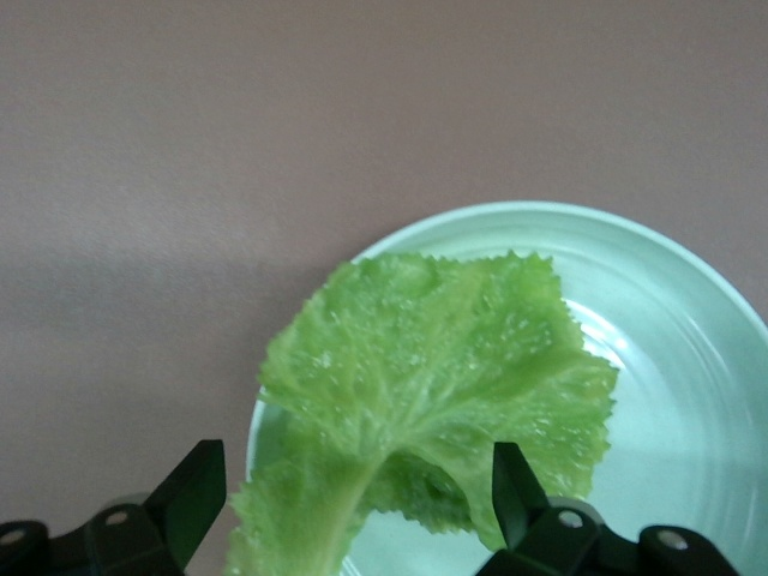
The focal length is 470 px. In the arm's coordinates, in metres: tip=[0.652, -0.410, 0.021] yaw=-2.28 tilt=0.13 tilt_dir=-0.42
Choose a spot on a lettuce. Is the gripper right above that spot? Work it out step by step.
Lettuce: pixel (417, 360)
Going straight down, the gripper lands at: (358, 469)
Offset right in the picture ≈ 0.021 m
Offset up in the picture ≈ 0.039 m
Picture right, in the arm's axes = (cos(yaw), sin(yaw)) = (cos(-2.28), sin(-2.28)) = (-0.651, -0.759)
Picture up, in the arm's axes = (-sin(yaw), cos(yaw)) = (0.759, -0.651)
Move = offset right · picture right + offset up · picture up = 0.021 · (-0.651, -0.759) + 0.039 · (0.759, -0.651) = (0.016, -0.041) m
Target = tip + move = (0.652, -0.410) + (0.016, -0.041) = (0.668, -0.451) m
Distance to move = √(0.016² + (-0.041)²) = 0.044 m
Lined up (within 0.02 m)? 0.044 ≥ 0.02, so no
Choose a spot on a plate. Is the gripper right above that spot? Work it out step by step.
Plate: pixel (684, 462)
Going straight down, the gripper lands at: (358, 469)
Offset right in the picture ≈ 0.126 m
Offset up in the picture ≈ -0.005 m
Picture right, in the arm's axes = (cos(yaw), sin(yaw)) = (cos(-2.28), sin(-2.28)) = (-0.651, -0.759)
Picture up, in the arm's axes = (-sin(yaw), cos(yaw)) = (0.759, -0.651)
Move = offset right · picture right + offset up · picture up = 0.126 · (-0.651, -0.759) + (-0.005) · (0.759, -0.651) = (-0.086, -0.092) m
Target = tip + move = (0.652, -0.410) + (-0.086, -0.092) = (0.566, -0.502) m
Distance to move = √((-0.086)² + (-0.092)²) = 0.126 m
Lined up (within 0.02 m)? 0.126 ≥ 0.02, so no
